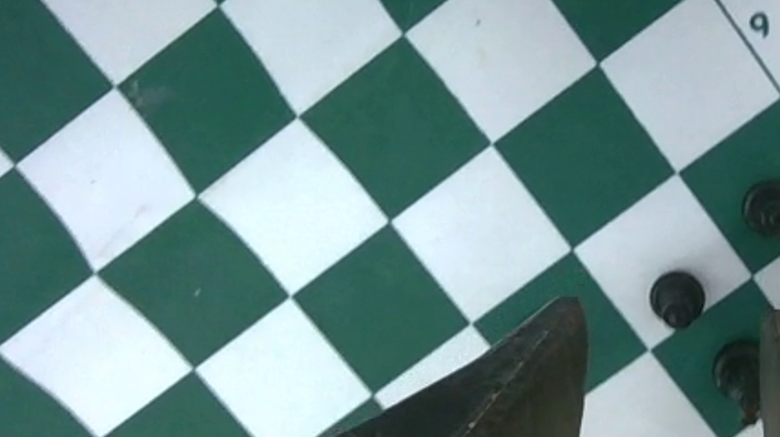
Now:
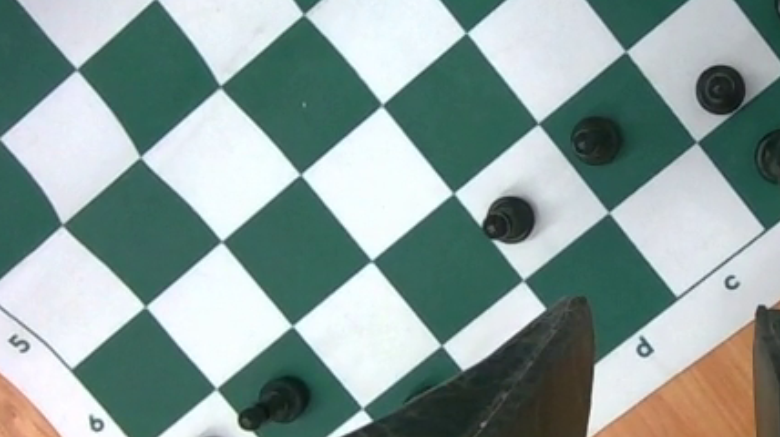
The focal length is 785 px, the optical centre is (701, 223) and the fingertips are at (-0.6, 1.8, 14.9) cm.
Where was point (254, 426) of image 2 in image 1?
out of view
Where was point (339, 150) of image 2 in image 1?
[239, 344]
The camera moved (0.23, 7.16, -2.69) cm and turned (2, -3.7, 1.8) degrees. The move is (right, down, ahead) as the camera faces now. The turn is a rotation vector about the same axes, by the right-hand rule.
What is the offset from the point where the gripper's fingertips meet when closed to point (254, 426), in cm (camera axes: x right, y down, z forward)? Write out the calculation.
Match in image 1: out of view, so can't triangulate
Depth by eye ~ 25.0 cm
Right of the camera ~ -14.4 cm
Down from the camera ~ 6.6 cm
Offset = (right, down, depth) - fingertips = (-14.4, 6.6, 25.0) - (-0.6, 1.8, 14.9) = (-13.8, 4.8, 10.1) cm
Between the fingers? no
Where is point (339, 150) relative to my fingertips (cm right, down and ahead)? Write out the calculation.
Match in image 1: (239, 344)
Lens distortion: small
With the camera's turn undone = (239, 344) rotated by (-2, 3.7, -1.8) degrees = (307, 381)
Parallax in y = 381 - 150 = 231 px
Pixels from centre = 381 - 223 = 158 px
Depth = (focal length * move down - pixels from centre * move ahead) / parallax = (785 * 7.16 - 158 * (-2.69)) / 231 = (5620.6 - (-425.02)) / 231 = 6045.62 / 231 = 26.2 cm
Right of the camera = (x - centre x) * depth / focal length = (339 - 701) * 26.2 / 785 = -12.1 cm
Down from the camera = (y - centre y) * depth / focal length = (150 - 223) * 26.2 / 785 = -2.4 cm
Offset = (right, down, depth) - fingertips = (-12.1, -2.4, 26.2) - (-0.6, 1.8, 14.9) = (-11.5, -4.2, 11.3) cm
Between the fingers? no
